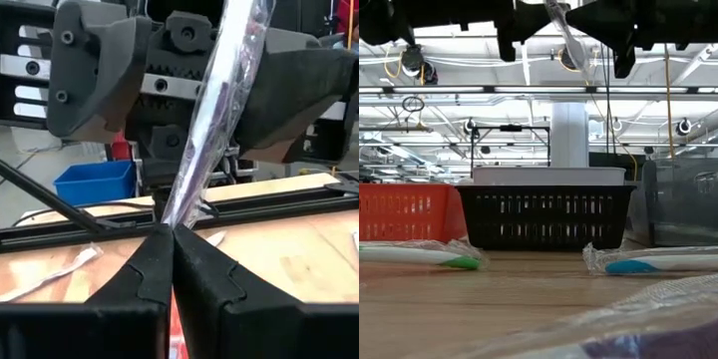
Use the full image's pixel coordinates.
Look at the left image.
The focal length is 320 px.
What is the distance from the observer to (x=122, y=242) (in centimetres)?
59.2

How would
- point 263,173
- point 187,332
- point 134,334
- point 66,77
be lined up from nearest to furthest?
point 134,334, point 187,332, point 66,77, point 263,173

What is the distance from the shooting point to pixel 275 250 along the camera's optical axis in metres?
0.54

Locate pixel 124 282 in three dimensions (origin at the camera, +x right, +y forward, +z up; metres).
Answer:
(-0.011, 0.063, -0.021)

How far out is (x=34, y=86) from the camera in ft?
0.49

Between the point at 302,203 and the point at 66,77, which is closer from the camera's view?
the point at 66,77

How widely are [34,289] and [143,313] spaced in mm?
528

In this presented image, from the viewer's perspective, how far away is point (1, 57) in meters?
0.14

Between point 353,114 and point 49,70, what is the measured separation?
0.15 meters

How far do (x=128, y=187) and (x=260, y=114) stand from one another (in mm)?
2167

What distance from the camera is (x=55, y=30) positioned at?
0.13 meters

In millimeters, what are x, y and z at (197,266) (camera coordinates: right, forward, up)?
(4, 74, -20)

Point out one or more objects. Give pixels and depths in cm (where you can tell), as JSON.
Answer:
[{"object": "wrapped toothbrush", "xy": [181, 206], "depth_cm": 11.0}, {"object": "clear wrapper", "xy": [215, 110]}]

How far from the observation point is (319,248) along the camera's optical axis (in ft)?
1.74

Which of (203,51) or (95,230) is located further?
(95,230)

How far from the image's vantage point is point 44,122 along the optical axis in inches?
6.04

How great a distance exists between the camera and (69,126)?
135 mm

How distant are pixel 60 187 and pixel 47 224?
1621mm
